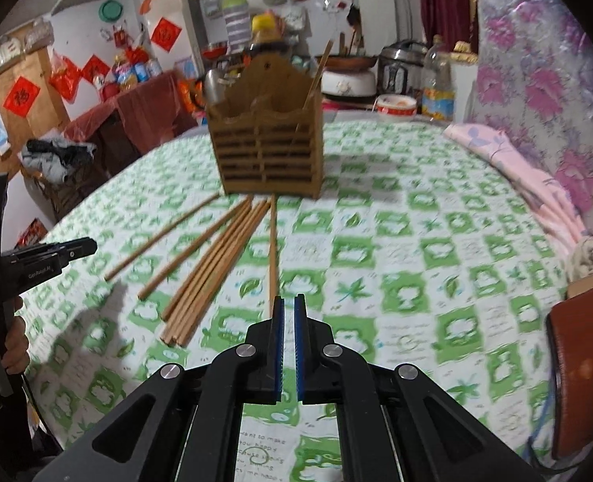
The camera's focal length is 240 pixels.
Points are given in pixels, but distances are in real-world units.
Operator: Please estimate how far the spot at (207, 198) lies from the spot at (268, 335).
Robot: roughly 30.9 cm
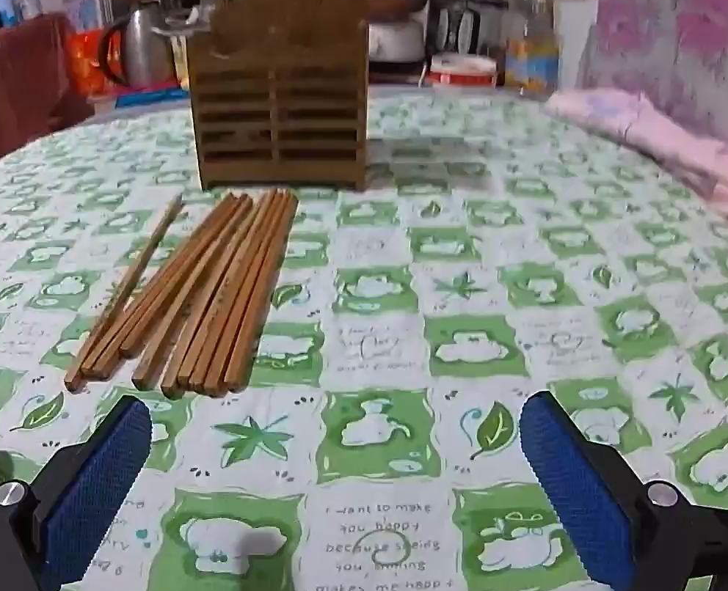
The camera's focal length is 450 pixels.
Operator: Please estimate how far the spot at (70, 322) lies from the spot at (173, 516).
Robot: roughly 14.0 cm
